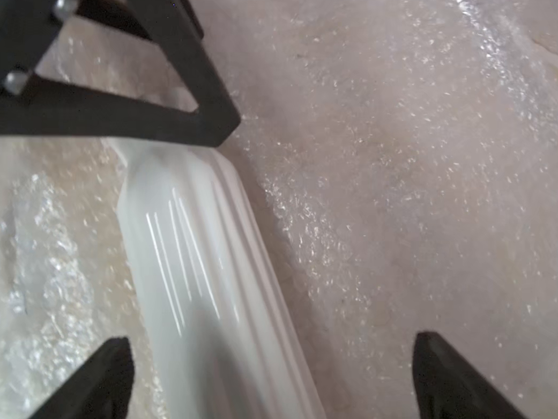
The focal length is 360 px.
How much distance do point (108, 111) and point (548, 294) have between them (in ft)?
0.936

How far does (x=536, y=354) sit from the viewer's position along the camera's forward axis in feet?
0.794

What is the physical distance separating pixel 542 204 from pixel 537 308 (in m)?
0.070

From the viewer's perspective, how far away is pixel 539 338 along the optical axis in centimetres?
24.5

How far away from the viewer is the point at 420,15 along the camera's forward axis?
0.938 feet

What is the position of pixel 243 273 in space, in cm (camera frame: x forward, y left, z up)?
(14.9, 1.5, -2.3)

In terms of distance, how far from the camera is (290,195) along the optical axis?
22.4 cm

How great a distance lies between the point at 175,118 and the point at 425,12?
0.263m

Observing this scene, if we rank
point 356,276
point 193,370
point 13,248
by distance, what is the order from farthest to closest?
point 356,276 → point 13,248 → point 193,370

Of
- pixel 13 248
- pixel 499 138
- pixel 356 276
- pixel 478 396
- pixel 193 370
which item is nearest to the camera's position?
pixel 478 396

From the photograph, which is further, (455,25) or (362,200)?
(455,25)

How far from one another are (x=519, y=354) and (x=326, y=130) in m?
0.176

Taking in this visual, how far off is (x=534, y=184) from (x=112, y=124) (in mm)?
291

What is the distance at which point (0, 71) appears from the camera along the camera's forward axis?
0.256 feet

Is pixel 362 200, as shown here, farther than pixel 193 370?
Yes

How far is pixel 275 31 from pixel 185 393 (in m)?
0.214

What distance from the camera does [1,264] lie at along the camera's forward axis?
177mm

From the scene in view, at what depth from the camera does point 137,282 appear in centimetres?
15.5

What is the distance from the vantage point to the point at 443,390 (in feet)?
0.288

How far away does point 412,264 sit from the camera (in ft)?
0.768

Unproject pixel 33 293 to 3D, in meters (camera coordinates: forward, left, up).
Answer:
(0.178, 0.121, -0.037)

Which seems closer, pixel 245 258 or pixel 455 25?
pixel 245 258

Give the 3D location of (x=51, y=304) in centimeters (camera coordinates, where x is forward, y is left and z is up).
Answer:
(17.9, 11.2, -4.2)
